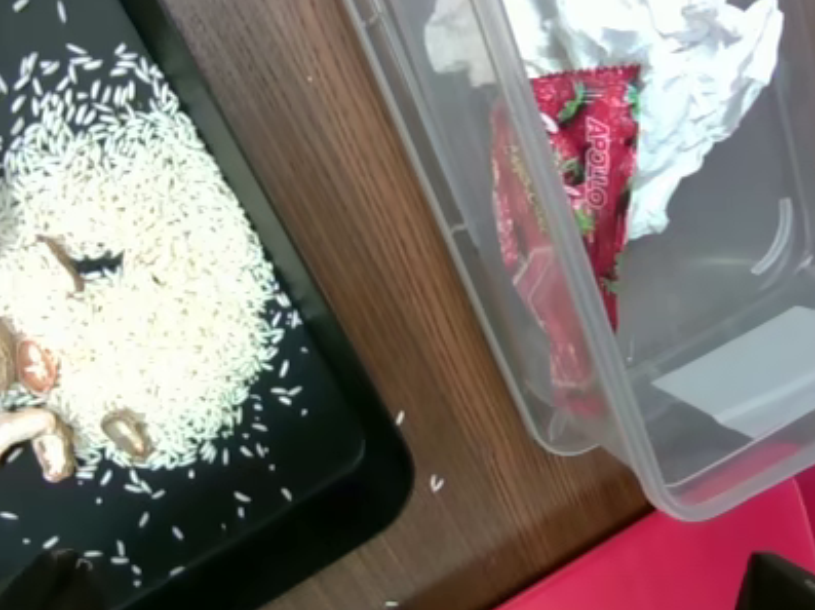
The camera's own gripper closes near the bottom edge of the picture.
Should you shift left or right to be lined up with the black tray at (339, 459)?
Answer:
left
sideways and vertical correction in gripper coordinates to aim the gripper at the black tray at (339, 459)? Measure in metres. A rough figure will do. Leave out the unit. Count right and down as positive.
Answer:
[-0.03, 0.09]
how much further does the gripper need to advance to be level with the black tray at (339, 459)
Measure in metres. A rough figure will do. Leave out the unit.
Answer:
0.16
